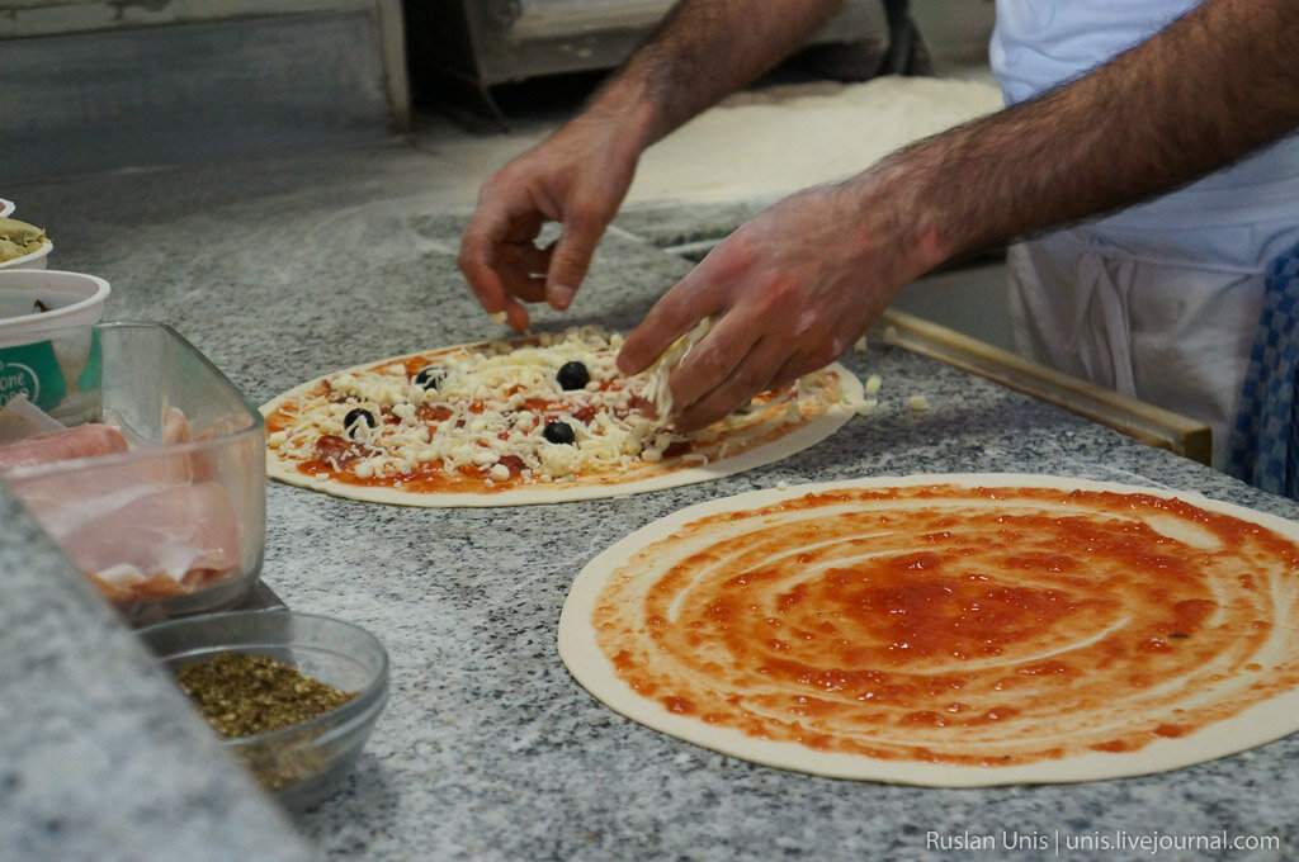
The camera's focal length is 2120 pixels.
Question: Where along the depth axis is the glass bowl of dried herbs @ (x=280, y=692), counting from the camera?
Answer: Around 34.2 inches

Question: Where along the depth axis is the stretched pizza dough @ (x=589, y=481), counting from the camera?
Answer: Around 45.9 inches

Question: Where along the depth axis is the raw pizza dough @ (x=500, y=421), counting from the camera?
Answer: Around 49.0 inches

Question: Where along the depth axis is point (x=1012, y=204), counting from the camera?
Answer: Around 45.1 inches

